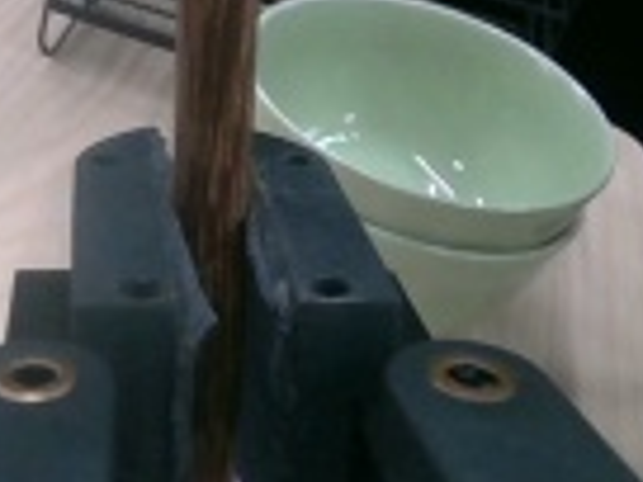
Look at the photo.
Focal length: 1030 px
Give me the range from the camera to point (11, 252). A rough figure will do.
~34 cm

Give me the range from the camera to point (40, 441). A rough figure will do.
~7 cm

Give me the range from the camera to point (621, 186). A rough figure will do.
~53 cm

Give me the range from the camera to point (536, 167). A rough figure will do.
~37 cm

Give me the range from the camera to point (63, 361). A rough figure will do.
~8 cm

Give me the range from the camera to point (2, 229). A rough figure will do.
~35 cm

